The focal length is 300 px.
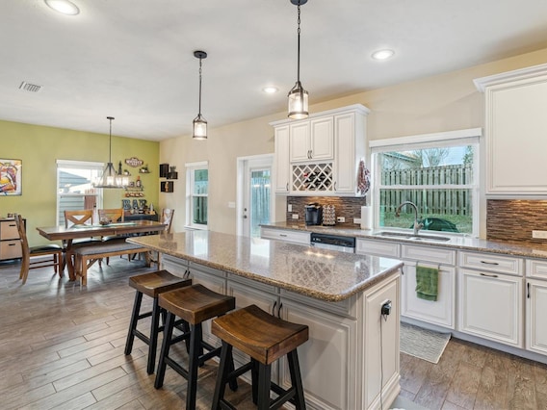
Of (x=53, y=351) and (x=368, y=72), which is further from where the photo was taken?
(x=368, y=72)

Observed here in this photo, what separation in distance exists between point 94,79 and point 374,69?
3231mm

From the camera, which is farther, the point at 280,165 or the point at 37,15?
the point at 280,165

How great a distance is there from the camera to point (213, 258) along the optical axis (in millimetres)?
2047

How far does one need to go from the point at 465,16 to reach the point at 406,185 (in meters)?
1.88

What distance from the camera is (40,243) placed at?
19.8 ft

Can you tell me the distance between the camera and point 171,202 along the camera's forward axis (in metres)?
7.36

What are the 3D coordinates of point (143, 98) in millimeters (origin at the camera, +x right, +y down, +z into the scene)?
(-1845, -1518, 4285)

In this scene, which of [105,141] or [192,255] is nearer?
[192,255]

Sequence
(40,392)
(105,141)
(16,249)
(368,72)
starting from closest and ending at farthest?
(40,392) < (368,72) < (16,249) < (105,141)

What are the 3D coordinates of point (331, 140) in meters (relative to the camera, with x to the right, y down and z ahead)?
(0.76, -0.84, 3.90)

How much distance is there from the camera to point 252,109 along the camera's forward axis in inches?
189

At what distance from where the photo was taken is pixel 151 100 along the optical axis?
437 centimetres

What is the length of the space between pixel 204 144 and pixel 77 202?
3024 mm

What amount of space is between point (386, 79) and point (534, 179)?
1.83m

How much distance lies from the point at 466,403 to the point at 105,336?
303 cm

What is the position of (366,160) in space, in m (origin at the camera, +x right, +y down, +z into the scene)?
(1.23, -0.59, 3.92)

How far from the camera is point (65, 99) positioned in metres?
4.32

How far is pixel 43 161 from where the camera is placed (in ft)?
19.7

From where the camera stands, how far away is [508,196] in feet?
8.84

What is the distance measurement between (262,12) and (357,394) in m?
2.62

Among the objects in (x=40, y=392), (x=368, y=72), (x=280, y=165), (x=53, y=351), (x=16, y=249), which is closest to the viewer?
(x=40, y=392)

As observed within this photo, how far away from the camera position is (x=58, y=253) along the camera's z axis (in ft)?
15.6
